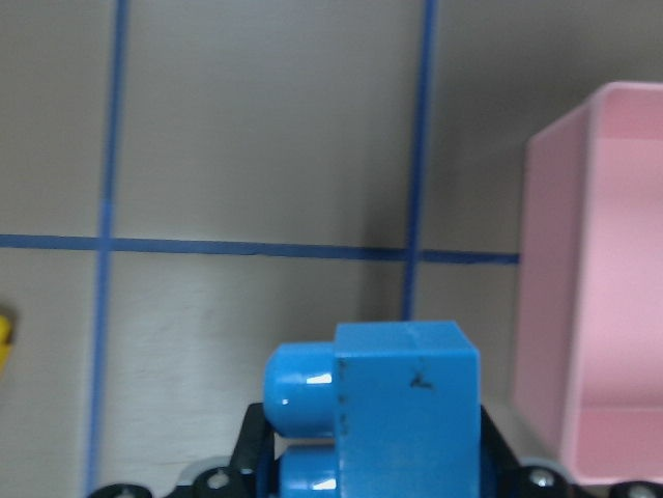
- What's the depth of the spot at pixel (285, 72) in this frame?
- 364 millimeters
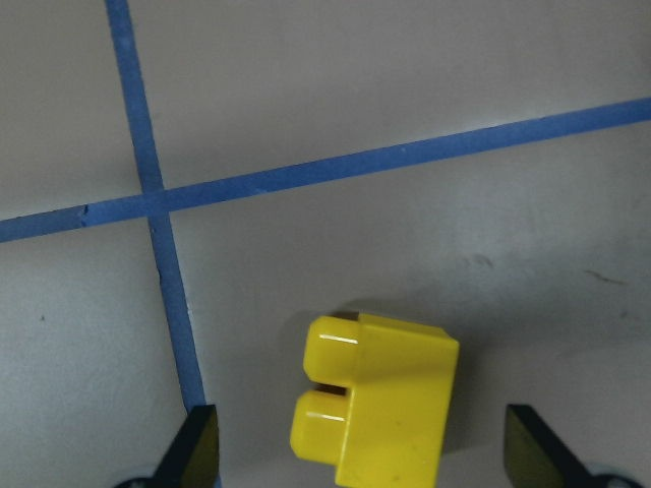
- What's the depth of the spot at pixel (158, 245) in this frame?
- 205 millimeters
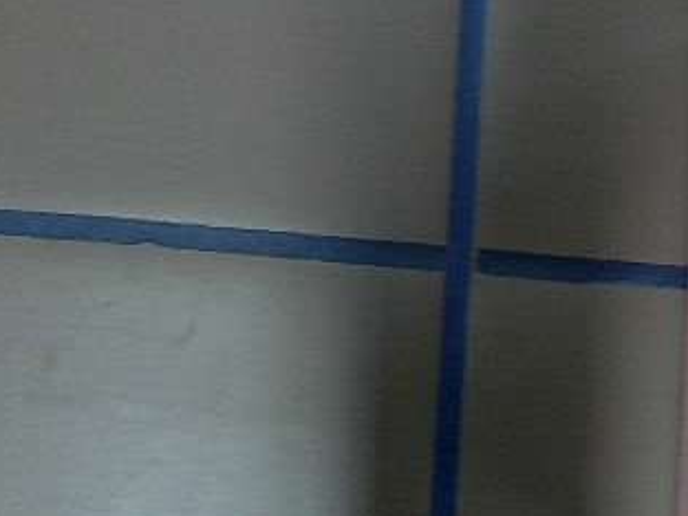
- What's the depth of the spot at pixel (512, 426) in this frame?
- 401 millimeters
